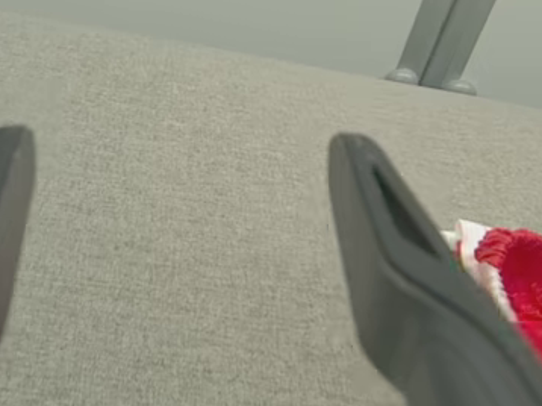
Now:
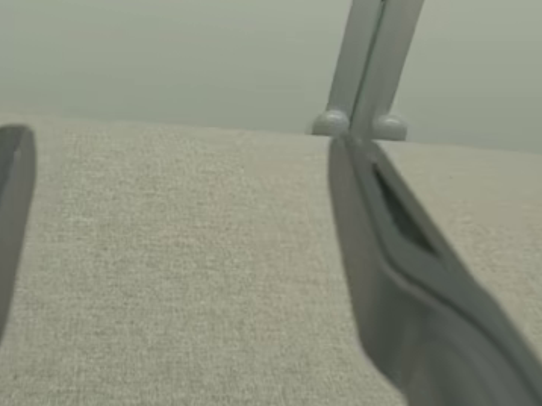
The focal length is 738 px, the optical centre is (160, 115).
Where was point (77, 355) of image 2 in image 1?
[170, 235]
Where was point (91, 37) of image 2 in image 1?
out of view
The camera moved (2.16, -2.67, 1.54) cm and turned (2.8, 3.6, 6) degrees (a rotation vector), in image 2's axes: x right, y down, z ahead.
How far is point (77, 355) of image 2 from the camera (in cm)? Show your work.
Same point in image 1: (170, 235)
Lens distortion: small
Corrected for the turn = (170, 235) rotated by (-2.8, -3.6, -6) degrees = (138, 273)
Parallax in y = 273 - 355 = -82 px
Pixels from centre = 273 - 115 = 158 px
Depth = (focal length * move down - pixels from centre * move ahead) / parallax = (738 * (-2.67) - 158 * 1.54) / (-82) = (-1970.46 - 243.32) / (-82) = -2213.78 / (-82) = 27.0 cm
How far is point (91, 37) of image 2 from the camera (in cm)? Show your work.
Same point in image 1: out of view, so can't triangulate
Depth ≈ 71.4 cm
